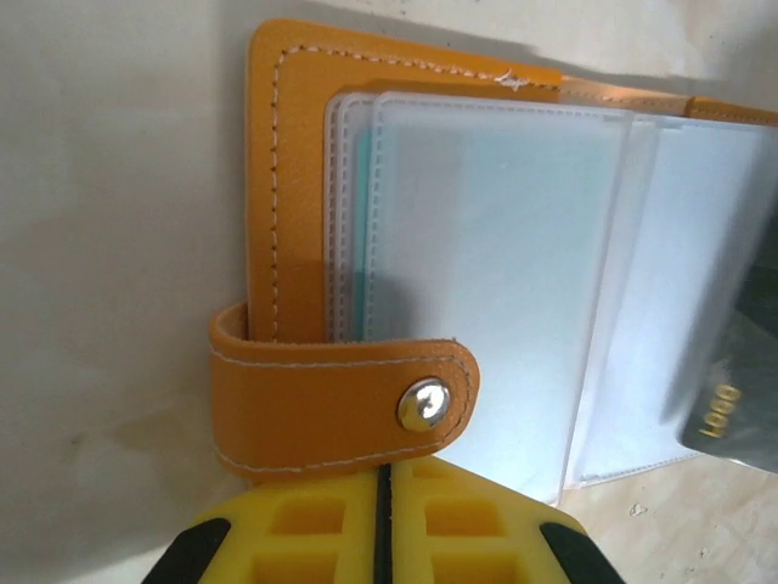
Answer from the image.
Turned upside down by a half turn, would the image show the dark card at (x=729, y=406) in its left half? yes
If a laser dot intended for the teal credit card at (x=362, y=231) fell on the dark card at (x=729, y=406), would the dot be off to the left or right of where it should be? right
